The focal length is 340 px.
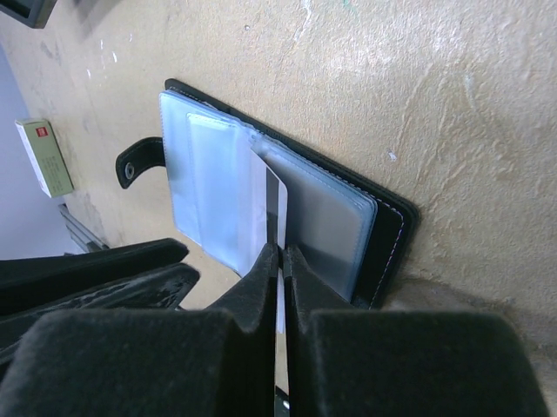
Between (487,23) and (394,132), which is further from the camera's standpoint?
(394,132)

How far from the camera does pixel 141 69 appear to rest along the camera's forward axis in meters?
0.22

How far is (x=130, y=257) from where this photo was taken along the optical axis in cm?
14.5

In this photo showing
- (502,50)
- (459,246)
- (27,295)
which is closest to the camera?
(502,50)

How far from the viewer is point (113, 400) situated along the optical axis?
0.03 meters

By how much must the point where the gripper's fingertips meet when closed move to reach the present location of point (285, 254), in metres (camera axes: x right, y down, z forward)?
(0.001, 0.000, -0.018)

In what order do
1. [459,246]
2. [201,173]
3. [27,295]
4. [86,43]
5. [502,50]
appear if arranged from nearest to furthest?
[502,50] < [459,246] < [27,295] < [201,173] < [86,43]

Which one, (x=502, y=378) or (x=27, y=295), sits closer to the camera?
(x=502, y=378)

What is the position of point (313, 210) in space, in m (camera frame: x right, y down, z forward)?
(0.011, -0.001, 0.133)

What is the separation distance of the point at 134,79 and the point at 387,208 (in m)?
0.20

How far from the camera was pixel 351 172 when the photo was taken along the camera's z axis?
123 millimetres

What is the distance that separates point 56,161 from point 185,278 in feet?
1.57

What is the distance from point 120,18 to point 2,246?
2.075 feet

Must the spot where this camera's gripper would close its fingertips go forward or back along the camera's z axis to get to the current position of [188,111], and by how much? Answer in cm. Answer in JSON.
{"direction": "forward", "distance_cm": 2.3}

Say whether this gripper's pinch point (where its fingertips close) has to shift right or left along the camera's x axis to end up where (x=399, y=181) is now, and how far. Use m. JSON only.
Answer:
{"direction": "right", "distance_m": 0.039}

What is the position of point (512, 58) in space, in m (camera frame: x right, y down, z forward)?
(0.053, -0.036, 0.078)

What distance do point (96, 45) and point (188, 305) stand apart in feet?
0.76

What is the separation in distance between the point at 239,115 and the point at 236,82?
0.046 feet

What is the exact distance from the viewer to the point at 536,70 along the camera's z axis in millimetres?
76

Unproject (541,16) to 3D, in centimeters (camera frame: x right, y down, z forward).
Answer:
(5.5, -4.2, 7.2)

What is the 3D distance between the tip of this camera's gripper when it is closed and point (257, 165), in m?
0.04

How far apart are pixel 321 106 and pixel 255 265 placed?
0.202 feet

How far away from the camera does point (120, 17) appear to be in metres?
0.21

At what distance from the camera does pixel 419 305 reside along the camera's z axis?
0.408 ft

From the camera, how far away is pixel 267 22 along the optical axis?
0.13m

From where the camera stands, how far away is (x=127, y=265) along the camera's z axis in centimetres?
14.5

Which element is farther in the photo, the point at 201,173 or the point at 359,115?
the point at 201,173
